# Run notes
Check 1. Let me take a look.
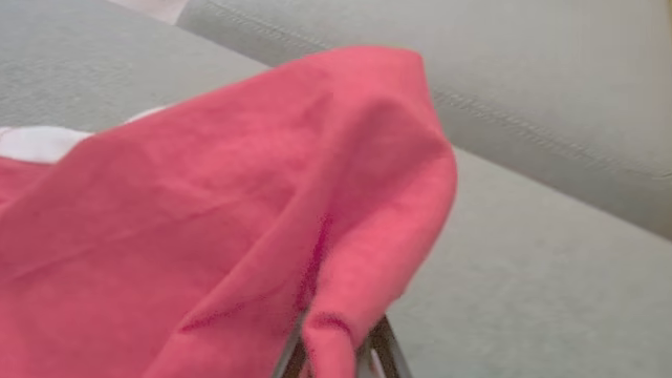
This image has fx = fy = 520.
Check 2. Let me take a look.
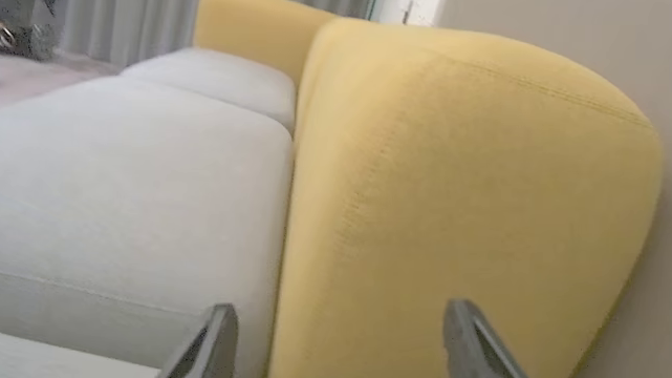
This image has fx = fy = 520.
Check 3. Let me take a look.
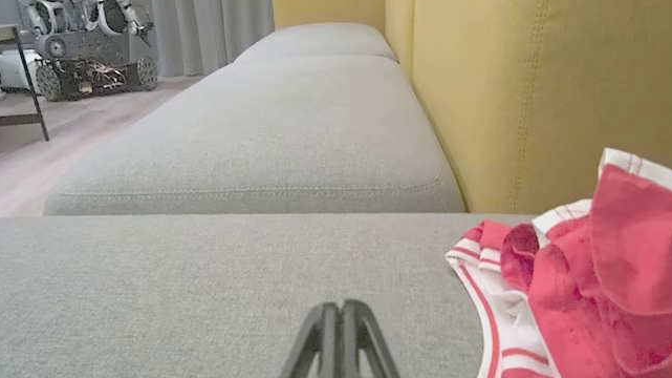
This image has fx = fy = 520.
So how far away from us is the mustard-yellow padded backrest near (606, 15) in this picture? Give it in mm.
roughly 511 mm
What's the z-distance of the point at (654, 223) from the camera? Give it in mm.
roughly 237 mm
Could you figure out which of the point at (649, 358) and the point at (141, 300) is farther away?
the point at (141, 300)
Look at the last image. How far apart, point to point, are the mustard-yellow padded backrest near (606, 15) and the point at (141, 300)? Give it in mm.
roughly 480 mm
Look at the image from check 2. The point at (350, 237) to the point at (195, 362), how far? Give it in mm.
roughly 385 mm
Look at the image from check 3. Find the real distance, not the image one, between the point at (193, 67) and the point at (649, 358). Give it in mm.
roughly 3950 mm
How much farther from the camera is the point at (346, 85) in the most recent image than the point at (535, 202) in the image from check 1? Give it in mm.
792 mm
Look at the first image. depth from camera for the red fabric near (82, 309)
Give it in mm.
roughly 110 mm
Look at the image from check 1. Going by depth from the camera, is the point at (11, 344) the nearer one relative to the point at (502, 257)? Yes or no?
yes
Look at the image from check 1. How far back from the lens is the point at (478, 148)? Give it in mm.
roughly 485 mm
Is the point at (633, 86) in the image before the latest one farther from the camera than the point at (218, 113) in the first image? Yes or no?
yes
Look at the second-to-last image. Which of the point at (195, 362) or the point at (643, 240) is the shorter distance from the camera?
the point at (195, 362)
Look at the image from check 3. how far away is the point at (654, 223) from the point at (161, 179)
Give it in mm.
roughly 567 mm
